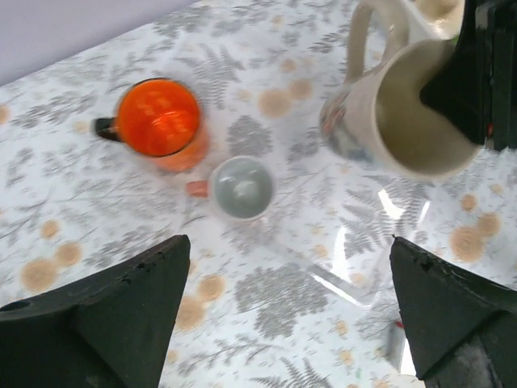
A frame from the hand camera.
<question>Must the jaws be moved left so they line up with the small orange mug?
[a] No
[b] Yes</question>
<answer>b</answer>
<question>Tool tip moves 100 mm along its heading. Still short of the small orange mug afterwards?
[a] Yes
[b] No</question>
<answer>a</answer>
